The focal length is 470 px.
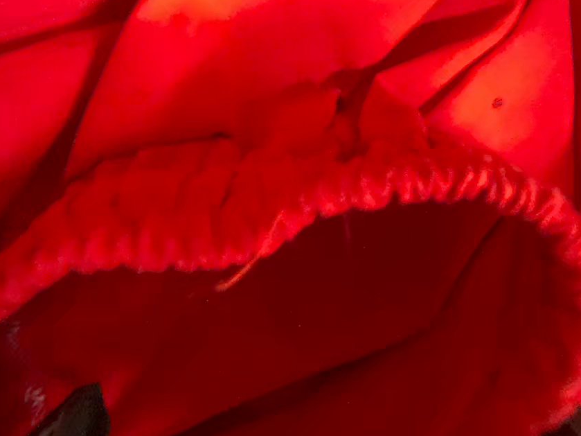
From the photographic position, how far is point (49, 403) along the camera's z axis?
13.7 cm

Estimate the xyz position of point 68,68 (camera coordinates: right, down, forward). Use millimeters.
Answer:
(-56, -36, 117)

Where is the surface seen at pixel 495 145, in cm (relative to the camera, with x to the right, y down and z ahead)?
(6.4, -2.1, 14.0)

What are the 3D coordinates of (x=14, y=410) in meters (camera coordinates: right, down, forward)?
(-0.070, 0.044, 0.132)

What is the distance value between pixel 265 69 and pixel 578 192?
104 millimetres

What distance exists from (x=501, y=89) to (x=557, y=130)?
0.075 feet

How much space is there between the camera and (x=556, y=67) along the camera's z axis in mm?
139

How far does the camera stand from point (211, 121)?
12.6 centimetres

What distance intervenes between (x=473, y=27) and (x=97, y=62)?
0.108 metres

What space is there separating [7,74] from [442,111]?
116mm

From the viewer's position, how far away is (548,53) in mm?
138

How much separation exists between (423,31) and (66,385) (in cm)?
13.7

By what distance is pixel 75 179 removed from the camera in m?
0.118

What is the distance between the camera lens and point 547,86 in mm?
140

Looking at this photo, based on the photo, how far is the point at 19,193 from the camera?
0.396 feet

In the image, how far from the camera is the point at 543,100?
14.0 cm

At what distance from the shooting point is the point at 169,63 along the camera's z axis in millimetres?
119

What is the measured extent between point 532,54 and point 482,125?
0.089 feet
